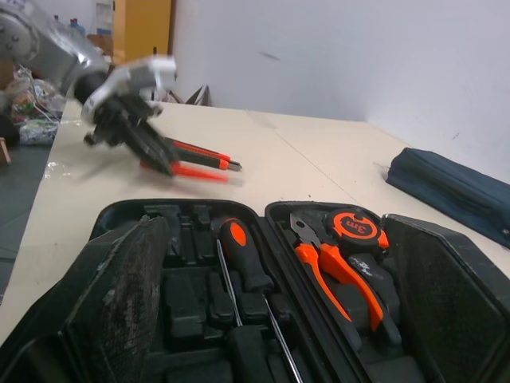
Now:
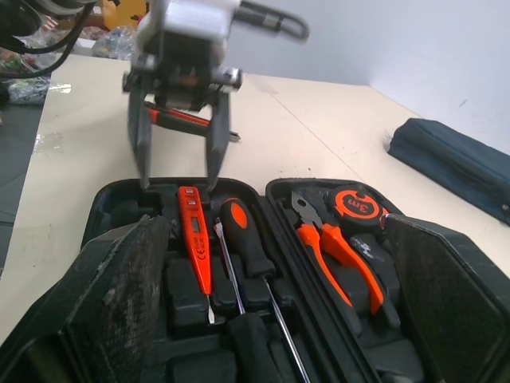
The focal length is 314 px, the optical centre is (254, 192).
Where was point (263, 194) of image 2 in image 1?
[262, 215]
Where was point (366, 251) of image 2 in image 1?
[364, 270]
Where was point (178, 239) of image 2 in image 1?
[177, 256]
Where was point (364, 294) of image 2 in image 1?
[364, 310]
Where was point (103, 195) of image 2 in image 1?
[107, 214]
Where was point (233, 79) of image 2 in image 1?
moved
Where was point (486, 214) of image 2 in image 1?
[487, 239]
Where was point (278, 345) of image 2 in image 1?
[276, 359]
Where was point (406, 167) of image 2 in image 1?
[405, 195]
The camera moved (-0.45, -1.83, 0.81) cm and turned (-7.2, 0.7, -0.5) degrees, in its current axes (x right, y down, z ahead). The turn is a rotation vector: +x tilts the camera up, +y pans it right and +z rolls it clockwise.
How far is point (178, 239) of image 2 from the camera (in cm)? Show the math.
In image 1: (177, 256)
Lens distortion: small
Without the rotation = (177, 256) rotated by (7.2, -0.7, 0.5) degrees = (174, 215)
Disparity in y = 215 - 239 = -24 px
Pixels from centre = 215 - 192 = 23 px
Depth = (focal length * move down - pixels from centre * move ahead) / disparity = (314 * (-1.83) - 23 * 0.81) / (-24) = (-574.62 - 18.63) / (-24) = -593.25 / (-24) = 24.7 cm
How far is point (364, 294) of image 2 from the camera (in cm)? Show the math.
In image 1: (364, 310)
Lens distortion: small
Without the rotation = (364, 310) rotated by (7.2, -0.7, 0.5) degrees = (355, 267)
Disparity in y = 267 - 294 = -27 px
Pixels from centre = 267 - 192 = 75 px
Depth = (focal length * move down - pixels from centre * move ahead) / disparity = (314 * (-1.83) - 75 * 0.81) / (-27) = (-574.62 - 60.75) / (-27) = -635.37 / (-27) = 23.5 cm
